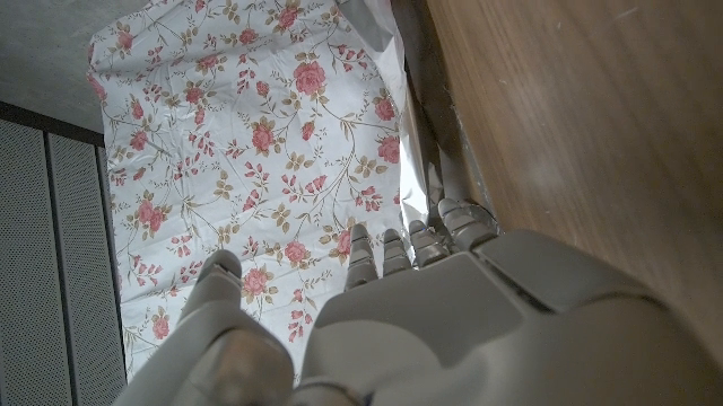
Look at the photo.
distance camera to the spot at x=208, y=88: 26.9 in
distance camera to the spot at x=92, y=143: 54.0 in
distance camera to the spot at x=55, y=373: 39.6 in
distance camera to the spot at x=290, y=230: 23.2 in
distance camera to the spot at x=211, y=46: 28.8 in
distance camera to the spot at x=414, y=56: 14.4 in
